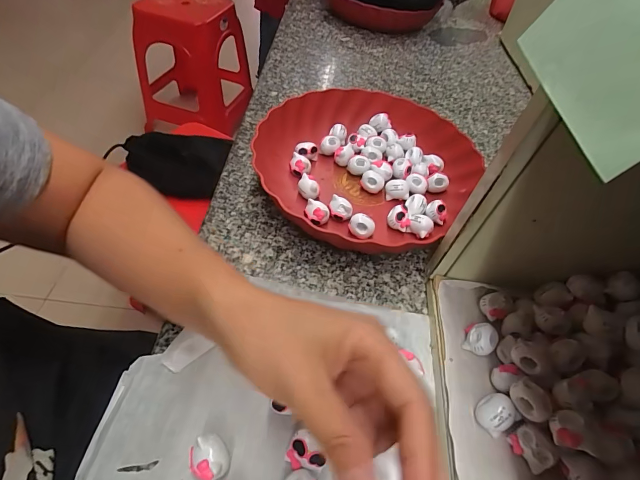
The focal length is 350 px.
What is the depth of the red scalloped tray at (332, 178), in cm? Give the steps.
Edge pixels: (252, 168), (485, 168)
Real size ≈ 25.9 cm
Apparent size = 485 - 252 = 233 px
Depth = focal length × real size / apparent size = 350 × 25.9 / 233 = 38.9 cm
